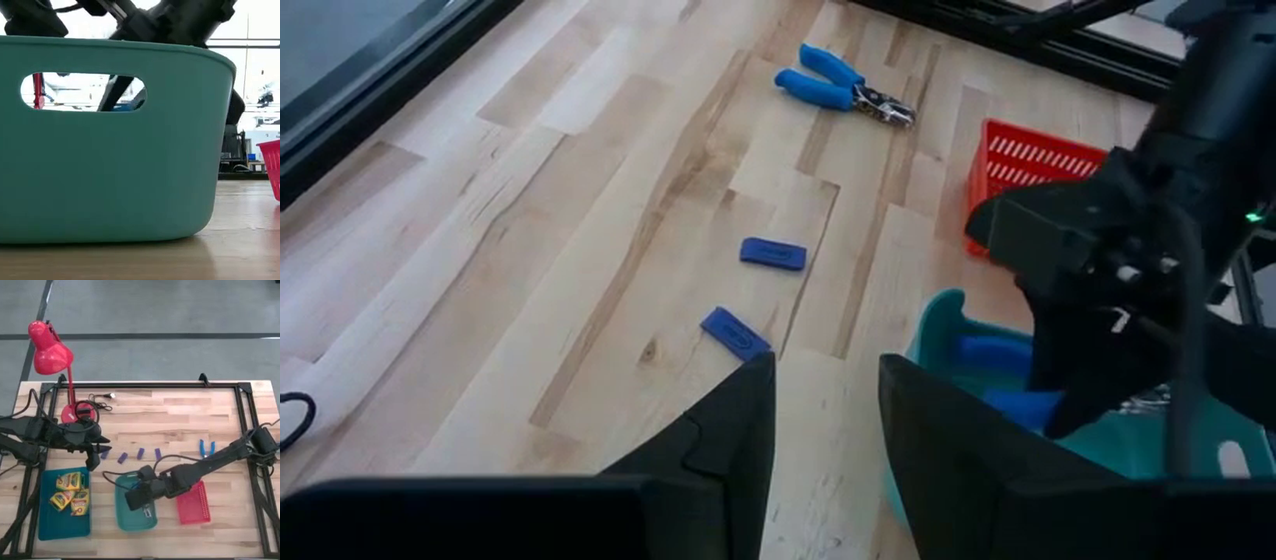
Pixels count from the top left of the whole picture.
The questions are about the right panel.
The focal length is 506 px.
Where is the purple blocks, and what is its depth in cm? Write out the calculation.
Position in the image: (771, 254)
Edges: (741, 248), (804, 260)
Apparent size = √((804 − 741)² + (260 − 248)²) = 64 px
True size ≈ 4.9 cm
Depth = focal length × true size ÷ apparent size = 506 × 4.9 ÷ 64 = 38.7 cm
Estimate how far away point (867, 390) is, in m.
0.346
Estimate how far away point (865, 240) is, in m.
0.411
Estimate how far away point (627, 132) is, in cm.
43.0
